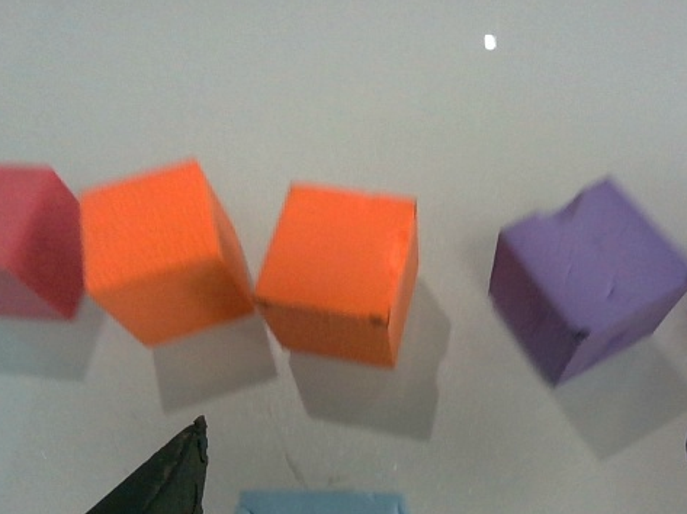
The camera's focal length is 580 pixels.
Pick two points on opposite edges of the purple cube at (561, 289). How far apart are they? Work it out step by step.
Actual span ≈ 8.0 cm
Opposite edges: (506, 321), (660, 233)
Span in the image = √((660 − 506)² + (321 − 233)²) = 177 px
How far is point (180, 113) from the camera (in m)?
0.37
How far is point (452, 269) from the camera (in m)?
0.31
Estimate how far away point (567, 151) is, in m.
0.33
